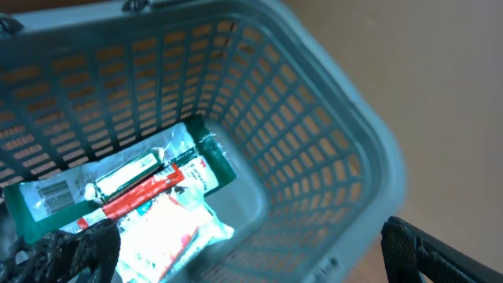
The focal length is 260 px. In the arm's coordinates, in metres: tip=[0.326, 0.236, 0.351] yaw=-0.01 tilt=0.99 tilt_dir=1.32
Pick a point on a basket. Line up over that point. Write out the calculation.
Basket: pixel (111, 73)
Spot straight below the gripper: (182, 260)
Error right in the image ≈ -0.106 m
Error up in the image ≈ 0.175 m
Image right, in the arm's axes = (cos(yaw), sin(yaw)) = (cos(-0.01), sin(-0.01)) = (1.000, -0.010)
Image up, in the arm's axes = (-sin(yaw), cos(yaw)) = (0.010, 1.000)
Move = error right × image right + error up × image up = -0.106 × (1.000, -0.010) + 0.175 × (0.010, 1.000) = (-0.104, 0.176) m
Goal = tip + move = (0.326, 0.236) + (-0.104, 0.176) = (0.222, 0.412) m
Distance to move = √((-0.104)² + 0.176²) = 0.204 m
Lined up already (within 0.02 m)? 0.204 ≥ 0.02, so no
